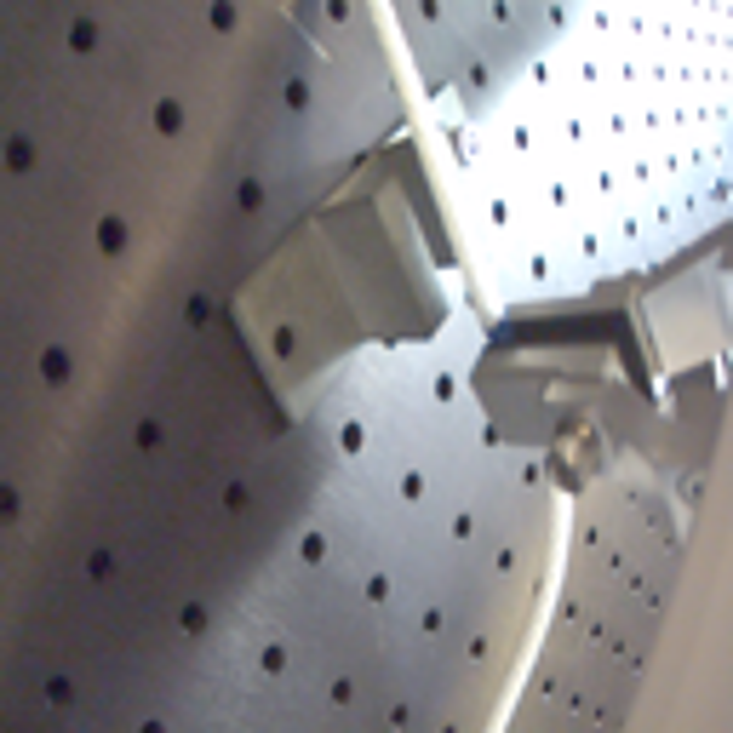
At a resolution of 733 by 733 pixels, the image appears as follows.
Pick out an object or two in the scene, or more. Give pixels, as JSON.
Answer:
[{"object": "cable", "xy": [432, 146]}]

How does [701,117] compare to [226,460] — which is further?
[701,117]

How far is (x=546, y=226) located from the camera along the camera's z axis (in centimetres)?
20.8

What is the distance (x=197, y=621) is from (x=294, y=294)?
0.214 feet

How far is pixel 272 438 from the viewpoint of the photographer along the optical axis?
147mm

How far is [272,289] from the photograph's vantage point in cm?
14.1

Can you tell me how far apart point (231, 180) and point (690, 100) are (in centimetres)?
26.7

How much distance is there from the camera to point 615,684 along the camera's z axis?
0.838 ft

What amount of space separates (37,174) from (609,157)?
0.213 metres

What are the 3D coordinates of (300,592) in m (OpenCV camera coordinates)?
(-0.019, 0.043, 0.152)

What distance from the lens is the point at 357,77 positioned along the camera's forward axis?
15.8 cm

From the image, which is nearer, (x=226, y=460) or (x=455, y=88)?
(x=226, y=460)

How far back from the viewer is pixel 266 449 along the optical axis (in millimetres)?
146

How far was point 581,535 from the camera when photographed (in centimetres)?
22.9

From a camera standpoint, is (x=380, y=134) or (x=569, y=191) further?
(x=569, y=191)

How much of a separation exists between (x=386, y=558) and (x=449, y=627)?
0.112 feet

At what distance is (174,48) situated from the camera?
127mm

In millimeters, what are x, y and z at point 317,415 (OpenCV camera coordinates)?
(-14, 8, 154)
